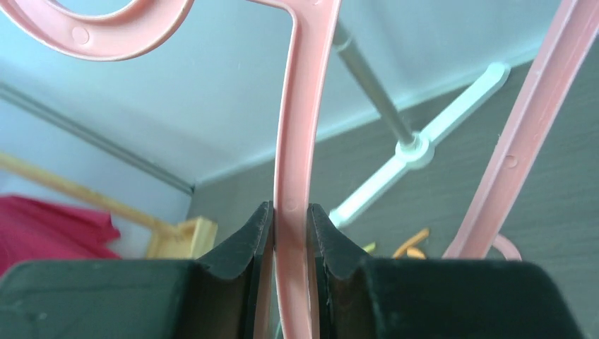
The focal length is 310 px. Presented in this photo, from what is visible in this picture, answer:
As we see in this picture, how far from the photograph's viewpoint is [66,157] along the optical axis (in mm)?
751

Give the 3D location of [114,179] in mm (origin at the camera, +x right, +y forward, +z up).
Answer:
(-492, 825, -18)

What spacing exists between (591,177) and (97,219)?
2.977ft

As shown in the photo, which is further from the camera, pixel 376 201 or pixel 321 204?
pixel 321 204

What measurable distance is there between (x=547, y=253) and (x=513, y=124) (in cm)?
29.7

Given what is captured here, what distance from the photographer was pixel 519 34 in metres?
0.474

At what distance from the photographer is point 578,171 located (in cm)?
36.4

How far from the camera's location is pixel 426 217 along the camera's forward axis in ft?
1.491

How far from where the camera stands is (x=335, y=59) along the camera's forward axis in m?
0.543

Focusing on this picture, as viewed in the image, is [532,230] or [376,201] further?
[376,201]

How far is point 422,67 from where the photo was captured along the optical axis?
54.2 cm

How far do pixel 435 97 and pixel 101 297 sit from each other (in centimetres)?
61.1

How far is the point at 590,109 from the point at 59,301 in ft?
1.790

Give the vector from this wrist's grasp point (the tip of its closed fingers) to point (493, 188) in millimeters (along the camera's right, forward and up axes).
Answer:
(102, 2, 10)

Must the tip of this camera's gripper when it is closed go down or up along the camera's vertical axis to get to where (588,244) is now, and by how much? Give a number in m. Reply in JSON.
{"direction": "down", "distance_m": 0.059}

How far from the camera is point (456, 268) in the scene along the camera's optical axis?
34mm

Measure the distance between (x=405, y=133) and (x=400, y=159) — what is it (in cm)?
5.8

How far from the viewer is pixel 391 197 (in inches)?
19.92

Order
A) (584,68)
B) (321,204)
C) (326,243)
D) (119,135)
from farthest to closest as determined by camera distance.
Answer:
(119,135) → (321,204) → (584,68) → (326,243)

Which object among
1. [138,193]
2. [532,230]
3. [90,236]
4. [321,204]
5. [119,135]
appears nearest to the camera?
[532,230]

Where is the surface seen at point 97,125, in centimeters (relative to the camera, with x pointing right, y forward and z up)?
(-50.6, 77.2, 12.2)

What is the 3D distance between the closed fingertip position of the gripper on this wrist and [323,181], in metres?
0.477

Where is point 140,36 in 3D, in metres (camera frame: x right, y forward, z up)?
(-0.061, 0.119, 0.054)

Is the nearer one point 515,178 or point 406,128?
point 515,178

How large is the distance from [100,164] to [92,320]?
0.922 metres

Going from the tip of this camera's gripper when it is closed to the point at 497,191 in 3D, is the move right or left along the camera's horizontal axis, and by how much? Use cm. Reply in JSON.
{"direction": "right", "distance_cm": 10.4}

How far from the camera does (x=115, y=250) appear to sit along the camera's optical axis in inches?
29.93
